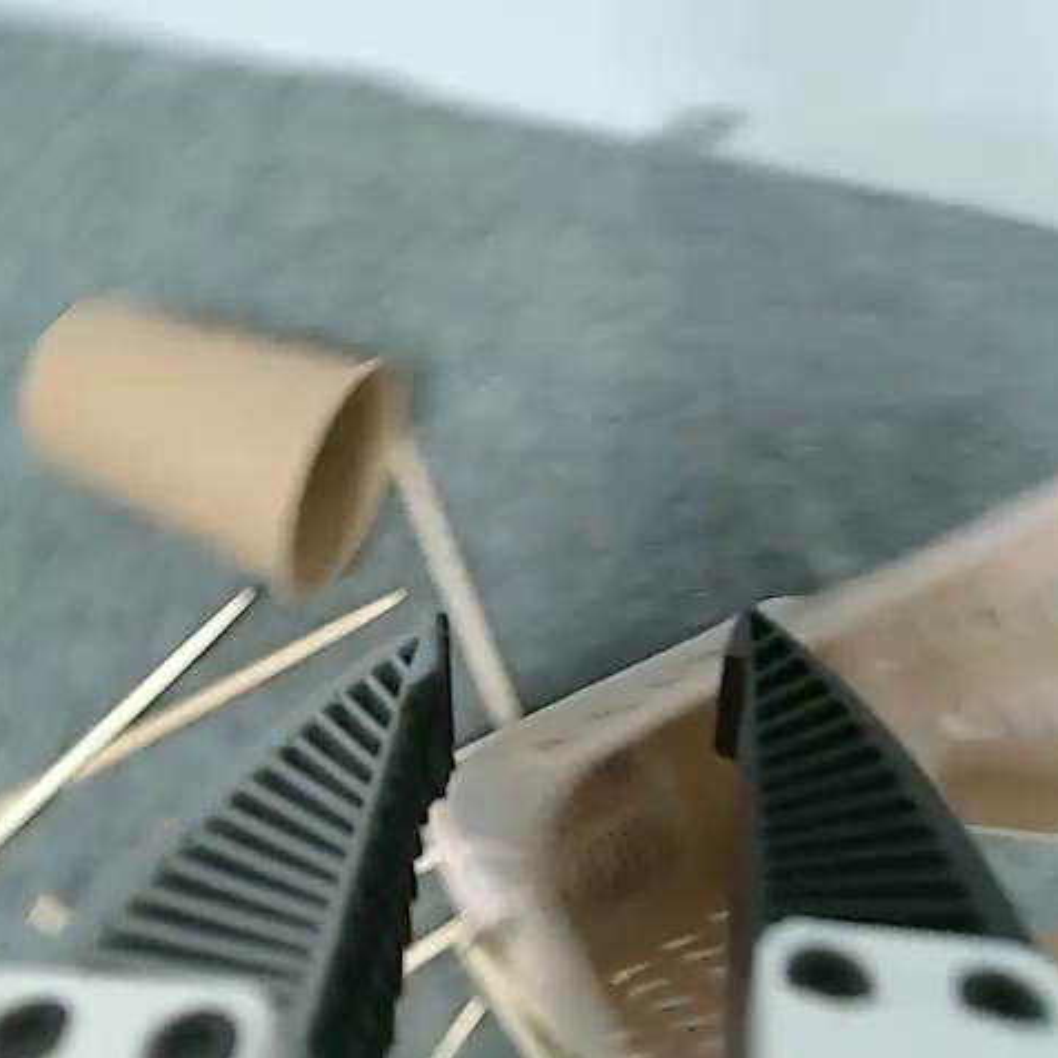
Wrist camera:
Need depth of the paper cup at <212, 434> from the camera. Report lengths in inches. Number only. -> 10.5
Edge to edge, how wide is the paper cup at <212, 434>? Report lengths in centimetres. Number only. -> 6.1
